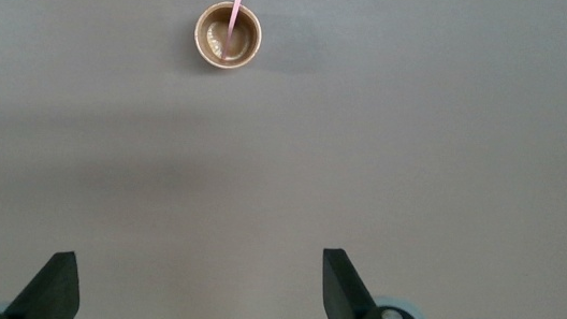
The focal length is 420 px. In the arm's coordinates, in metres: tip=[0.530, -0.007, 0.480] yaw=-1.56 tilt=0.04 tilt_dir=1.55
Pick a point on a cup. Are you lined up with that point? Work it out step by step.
Cup: pixel (212, 24)
Where the gripper would land: (231, 108)
Offset right in the image ≈ -0.023 m
Offset up in the image ≈ 0.124 m
Image right, in the arm's axes = (cos(yaw), sin(yaw)) = (cos(-1.56), sin(-1.56)) = (0.011, -1.000)
Image up, in the arm's axes = (-sin(yaw), cos(yaw)) = (1.000, 0.011)
Move = offset right × image right + offset up × image up = -0.023 × (0.011, -1.000) + 0.124 × (1.000, 0.011) = (0.124, 0.024) m
Target = tip + move = (0.530, -0.007) + (0.124, 0.024) = (0.654, 0.017) m
Distance to move = √(0.124² + 0.024²) = 0.126 m
Lined up (within 0.02 m)? 0.126 ≥ 0.02, so no
